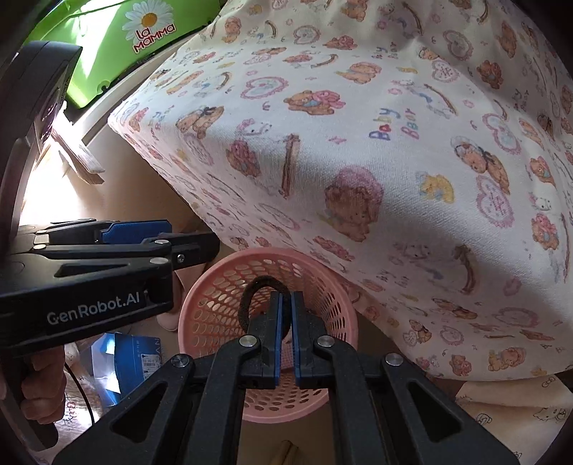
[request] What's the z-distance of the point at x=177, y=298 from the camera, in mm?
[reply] 481 millimeters
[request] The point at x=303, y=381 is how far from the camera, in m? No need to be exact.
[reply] 0.06 meters
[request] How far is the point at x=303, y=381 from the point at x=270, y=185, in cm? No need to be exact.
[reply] 9 centimeters
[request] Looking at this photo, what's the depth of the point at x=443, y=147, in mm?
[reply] 79 millimeters
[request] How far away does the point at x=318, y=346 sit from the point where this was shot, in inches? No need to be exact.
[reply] 3 inches
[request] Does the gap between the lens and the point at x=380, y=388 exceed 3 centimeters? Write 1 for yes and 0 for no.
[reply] 1
